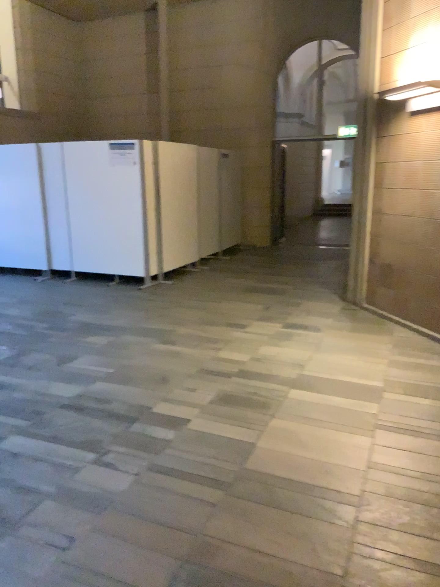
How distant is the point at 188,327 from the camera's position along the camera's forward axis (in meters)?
4.77

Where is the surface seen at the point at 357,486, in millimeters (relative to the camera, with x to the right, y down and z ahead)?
(671, 965, 2379)

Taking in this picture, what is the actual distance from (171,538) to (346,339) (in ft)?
9.26

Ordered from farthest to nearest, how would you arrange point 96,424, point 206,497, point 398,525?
point 96,424
point 206,497
point 398,525

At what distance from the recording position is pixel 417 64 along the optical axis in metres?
4.38

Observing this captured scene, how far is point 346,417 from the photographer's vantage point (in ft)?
9.98

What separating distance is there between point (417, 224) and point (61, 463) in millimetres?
3621

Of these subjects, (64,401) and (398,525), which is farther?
(64,401)

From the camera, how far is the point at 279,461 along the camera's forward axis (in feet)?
8.50

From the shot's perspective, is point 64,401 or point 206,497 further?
point 64,401

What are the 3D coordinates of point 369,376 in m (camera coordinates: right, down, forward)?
(1.11, 0.66, 3.65)

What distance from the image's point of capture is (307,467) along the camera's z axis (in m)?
2.53

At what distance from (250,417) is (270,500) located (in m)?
0.80

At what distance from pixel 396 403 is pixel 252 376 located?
1026 millimetres

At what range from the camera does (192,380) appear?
359 cm

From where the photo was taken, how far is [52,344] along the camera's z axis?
4.40 m

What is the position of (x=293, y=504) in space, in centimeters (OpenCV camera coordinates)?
(34, 99, 225)

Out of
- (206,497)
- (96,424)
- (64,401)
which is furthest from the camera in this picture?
(64,401)

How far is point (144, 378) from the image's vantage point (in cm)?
362

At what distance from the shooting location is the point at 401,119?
4672mm

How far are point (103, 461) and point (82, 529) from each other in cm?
51

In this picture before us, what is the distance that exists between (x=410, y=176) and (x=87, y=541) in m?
4.04
